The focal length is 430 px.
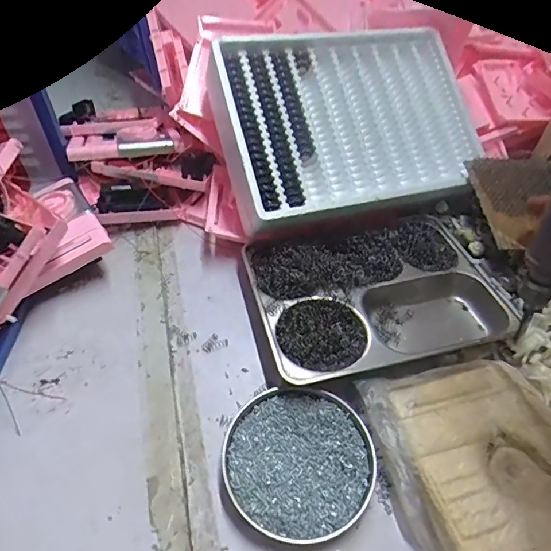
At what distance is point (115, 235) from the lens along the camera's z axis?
0.60 meters

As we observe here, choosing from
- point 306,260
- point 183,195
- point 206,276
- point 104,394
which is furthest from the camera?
point 183,195

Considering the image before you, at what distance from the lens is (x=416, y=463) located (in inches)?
15.06

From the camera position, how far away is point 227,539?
0.36 meters

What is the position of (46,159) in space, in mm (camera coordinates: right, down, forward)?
(-335, -169, 631)

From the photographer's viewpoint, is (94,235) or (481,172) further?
(481,172)

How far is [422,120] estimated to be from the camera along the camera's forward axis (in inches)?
24.80

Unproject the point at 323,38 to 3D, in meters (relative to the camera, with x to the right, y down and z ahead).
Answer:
(0.066, -0.325, 0.590)

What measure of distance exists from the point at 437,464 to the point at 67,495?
0.33 m

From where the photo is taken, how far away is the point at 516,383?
443 millimetres

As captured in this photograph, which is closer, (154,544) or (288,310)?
(154,544)

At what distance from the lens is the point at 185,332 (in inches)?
19.93

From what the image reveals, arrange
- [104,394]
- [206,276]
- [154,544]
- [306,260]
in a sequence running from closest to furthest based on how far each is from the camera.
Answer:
[154,544]
[104,394]
[306,260]
[206,276]

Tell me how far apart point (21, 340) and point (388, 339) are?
41.9cm

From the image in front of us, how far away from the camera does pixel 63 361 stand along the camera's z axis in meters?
0.47

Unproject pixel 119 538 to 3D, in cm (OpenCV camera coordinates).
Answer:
(-12.9, 21.8, 35.7)

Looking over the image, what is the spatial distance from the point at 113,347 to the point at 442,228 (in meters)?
0.46

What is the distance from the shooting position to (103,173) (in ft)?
2.00

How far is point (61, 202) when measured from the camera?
0.55 m

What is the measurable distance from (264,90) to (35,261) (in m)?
0.35

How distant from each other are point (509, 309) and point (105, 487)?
463mm

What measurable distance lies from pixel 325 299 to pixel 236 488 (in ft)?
0.73
